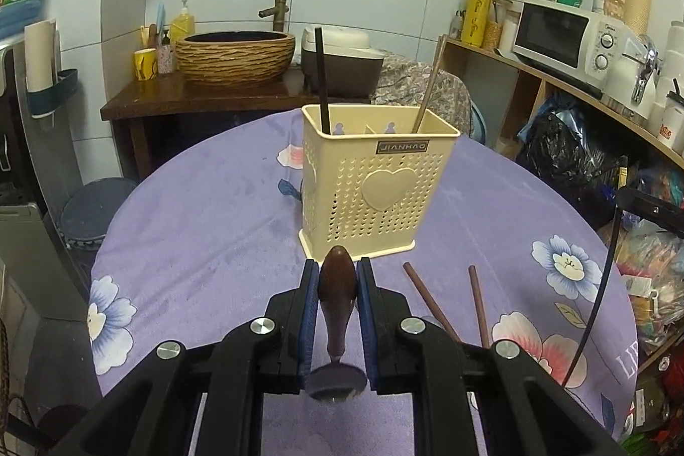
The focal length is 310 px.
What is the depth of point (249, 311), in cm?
26.4
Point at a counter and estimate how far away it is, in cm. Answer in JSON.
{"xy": [217, 224], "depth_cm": 35.5}
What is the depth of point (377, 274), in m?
0.325
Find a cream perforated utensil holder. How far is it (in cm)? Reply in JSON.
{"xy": [378, 194], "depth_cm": 28.9}
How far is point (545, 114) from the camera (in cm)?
76.9
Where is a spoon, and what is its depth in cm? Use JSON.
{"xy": [336, 304], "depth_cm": 11.0}
